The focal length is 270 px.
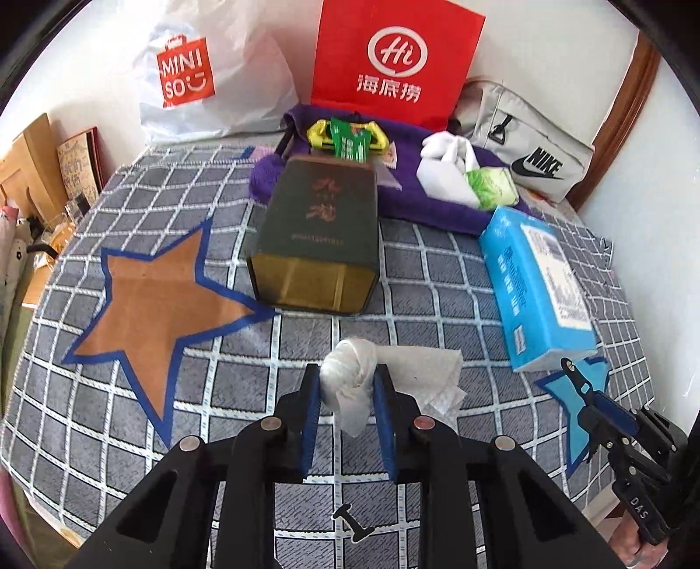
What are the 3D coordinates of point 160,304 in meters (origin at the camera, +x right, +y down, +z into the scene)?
(-0.148, 0.000, 0.178)

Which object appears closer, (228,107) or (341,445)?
(341,445)

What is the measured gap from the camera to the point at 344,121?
1.088ft

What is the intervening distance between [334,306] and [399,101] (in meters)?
0.349

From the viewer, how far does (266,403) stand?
0.159m

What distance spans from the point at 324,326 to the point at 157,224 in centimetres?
20.5

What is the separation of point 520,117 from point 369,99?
0.874ft

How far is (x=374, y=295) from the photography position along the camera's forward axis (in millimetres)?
217

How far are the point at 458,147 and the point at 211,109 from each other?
1.119 feet

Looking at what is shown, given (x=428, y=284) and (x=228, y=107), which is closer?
(x=428, y=284)

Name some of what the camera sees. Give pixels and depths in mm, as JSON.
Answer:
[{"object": "open dark box", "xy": [313, 244], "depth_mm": 153}, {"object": "wadded white tissue", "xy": [350, 371], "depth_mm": 107}, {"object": "checked bed", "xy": [219, 350], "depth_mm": 172}]

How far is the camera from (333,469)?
0.145 metres

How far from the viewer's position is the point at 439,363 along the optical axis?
12.7 cm

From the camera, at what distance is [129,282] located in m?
0.180

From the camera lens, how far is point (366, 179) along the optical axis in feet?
0.652

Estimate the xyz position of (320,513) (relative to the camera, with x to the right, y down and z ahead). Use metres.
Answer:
(-0.016, 0.129, 0.129)

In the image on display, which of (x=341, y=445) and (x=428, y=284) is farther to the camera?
(x=428, y=284)

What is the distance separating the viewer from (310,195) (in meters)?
0.175
